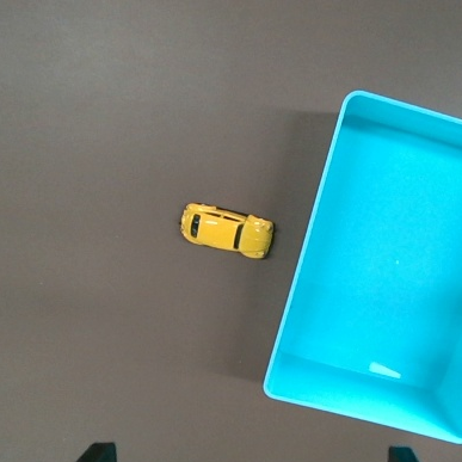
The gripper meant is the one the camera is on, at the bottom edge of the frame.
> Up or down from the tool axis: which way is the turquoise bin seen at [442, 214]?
up
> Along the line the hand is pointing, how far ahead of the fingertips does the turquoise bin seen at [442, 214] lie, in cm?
38.5 centimetres
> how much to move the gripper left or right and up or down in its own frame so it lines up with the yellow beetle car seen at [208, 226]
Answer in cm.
left 7.4 centimetres; up 8.8 centimetres
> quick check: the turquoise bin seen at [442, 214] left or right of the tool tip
right
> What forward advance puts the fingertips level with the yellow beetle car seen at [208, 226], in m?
0.372 metres
